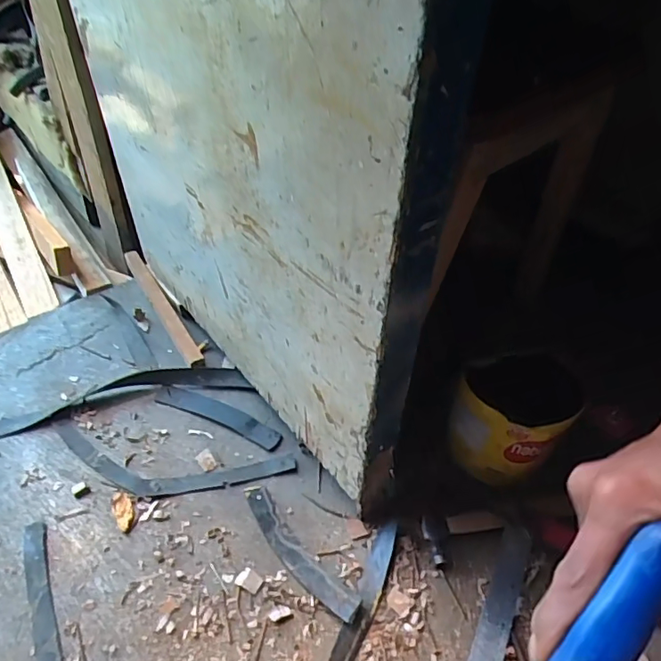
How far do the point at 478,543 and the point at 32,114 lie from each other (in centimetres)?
107.1

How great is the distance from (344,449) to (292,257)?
9.59 inches

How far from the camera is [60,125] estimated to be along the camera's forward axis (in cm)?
95.1

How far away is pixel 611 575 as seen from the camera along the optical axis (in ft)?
0.826

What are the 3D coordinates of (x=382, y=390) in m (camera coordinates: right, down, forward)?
(0.050, 0.057, 0.507)

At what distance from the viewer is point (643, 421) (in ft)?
2.523

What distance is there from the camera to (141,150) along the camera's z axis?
705 mm

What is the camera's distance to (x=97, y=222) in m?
1.084

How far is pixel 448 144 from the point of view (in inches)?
13.85

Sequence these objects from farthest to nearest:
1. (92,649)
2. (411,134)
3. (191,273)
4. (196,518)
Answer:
(191,273), (196,518), (92,649), (411,134)

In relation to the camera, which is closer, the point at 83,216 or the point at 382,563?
the point at 382,563

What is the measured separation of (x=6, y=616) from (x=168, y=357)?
15.61 inches

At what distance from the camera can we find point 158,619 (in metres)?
0.616

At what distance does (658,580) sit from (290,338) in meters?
0.416

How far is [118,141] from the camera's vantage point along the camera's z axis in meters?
0.787

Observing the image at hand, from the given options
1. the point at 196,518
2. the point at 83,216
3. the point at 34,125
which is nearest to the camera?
the point at 196,518

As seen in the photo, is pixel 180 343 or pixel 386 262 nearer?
pixel 386 262

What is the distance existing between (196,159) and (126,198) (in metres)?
0.361

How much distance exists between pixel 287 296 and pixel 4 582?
484mm

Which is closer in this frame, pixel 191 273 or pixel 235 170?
pixel 235 170

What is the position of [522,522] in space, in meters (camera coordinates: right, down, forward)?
(0.251, 0.251, 0.696)

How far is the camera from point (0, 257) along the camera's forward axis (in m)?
1.023

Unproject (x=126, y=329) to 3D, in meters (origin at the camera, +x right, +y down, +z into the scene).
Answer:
(-0.339, -0.002, 0.883)
